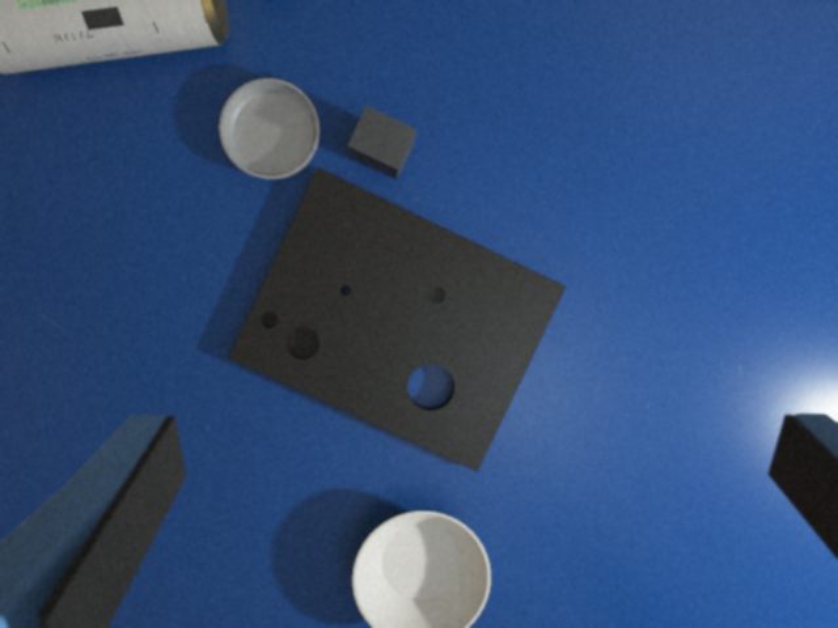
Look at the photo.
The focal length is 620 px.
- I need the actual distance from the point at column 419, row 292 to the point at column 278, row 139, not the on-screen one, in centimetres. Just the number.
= 13
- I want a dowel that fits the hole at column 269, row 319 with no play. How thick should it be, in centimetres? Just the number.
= 1
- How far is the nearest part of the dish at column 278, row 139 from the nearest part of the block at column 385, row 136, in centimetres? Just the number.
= 2
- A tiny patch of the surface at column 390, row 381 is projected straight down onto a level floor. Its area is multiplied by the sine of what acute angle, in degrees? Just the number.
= 90
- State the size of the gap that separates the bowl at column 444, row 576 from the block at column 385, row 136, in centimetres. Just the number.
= 20
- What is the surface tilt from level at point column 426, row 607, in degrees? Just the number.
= 52
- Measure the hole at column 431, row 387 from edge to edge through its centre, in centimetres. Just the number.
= 3
